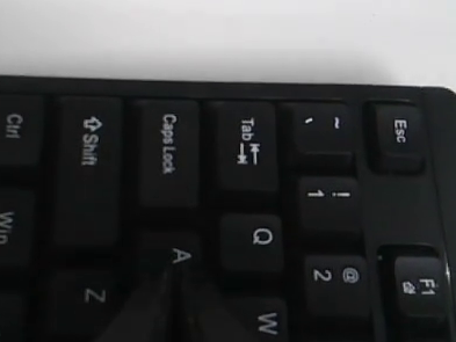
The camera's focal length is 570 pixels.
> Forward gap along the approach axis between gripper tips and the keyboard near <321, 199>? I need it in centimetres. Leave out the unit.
2.3
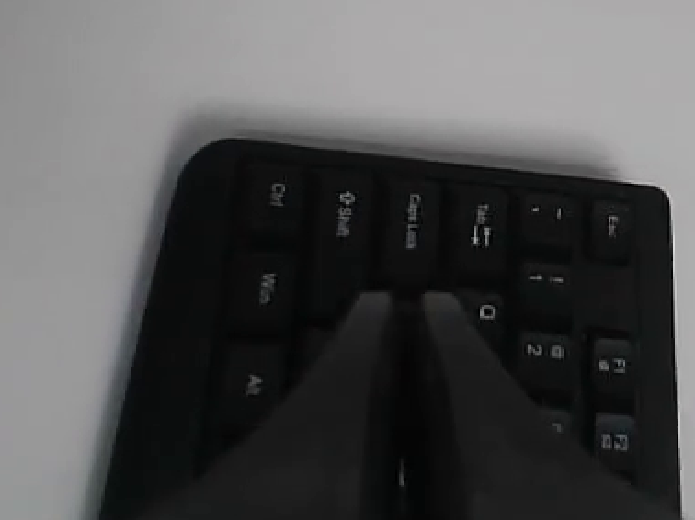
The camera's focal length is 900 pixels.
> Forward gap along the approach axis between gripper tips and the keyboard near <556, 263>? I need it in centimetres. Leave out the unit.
12.3
